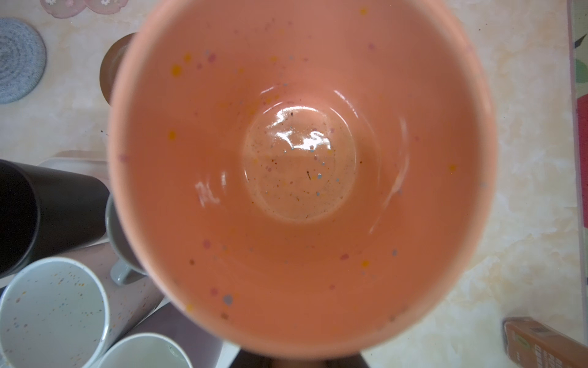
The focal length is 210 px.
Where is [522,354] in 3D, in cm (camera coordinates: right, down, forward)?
(25.0, 18.6, 22.9)

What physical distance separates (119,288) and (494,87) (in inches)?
18.36

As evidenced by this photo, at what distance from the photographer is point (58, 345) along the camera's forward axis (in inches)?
7.11

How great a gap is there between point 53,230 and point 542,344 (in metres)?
0.47

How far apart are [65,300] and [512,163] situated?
52.6 centimetres

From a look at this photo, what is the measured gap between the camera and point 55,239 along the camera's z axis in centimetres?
17.3

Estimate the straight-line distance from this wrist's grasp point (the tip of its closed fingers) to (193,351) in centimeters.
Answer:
14.2

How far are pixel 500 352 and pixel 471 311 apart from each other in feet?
0.18

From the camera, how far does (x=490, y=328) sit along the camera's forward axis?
0.25 meters

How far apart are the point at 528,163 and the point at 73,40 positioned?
0.62 meters

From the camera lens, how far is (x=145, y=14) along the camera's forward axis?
28.1cm

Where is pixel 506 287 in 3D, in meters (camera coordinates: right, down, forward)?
(0.259, 0.129, 0.255)

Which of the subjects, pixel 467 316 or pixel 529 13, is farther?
pixel 529 13

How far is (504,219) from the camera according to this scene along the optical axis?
0.26 meters

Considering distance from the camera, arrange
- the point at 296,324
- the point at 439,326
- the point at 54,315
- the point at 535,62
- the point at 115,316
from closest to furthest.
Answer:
the point at 296,324
the point at 115,316
the point at 54,315
the point at 439,326
the point at 535,62

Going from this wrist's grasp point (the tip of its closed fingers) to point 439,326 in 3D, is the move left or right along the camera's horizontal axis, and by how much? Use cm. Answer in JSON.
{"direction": "right", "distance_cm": 17.6}

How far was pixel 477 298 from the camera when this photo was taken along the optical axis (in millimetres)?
254

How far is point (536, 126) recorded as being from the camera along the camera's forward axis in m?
0.27

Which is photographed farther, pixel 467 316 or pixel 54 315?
pixel 467 316

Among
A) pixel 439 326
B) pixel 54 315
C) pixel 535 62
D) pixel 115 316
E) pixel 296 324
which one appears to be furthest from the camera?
pixel 535 62

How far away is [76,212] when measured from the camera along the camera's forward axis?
0.19 metres

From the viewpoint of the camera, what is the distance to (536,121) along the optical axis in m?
0.27

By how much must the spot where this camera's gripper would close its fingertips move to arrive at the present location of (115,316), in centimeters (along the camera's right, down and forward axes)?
(-14.3, 5.4, 6.9)

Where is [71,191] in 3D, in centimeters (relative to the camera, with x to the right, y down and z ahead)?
(-20.8, 1.4, 19.0)

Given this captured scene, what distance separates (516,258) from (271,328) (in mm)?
351

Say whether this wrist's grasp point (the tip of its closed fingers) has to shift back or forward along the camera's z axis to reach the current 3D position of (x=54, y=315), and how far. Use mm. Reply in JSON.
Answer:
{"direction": "forward", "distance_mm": 97}
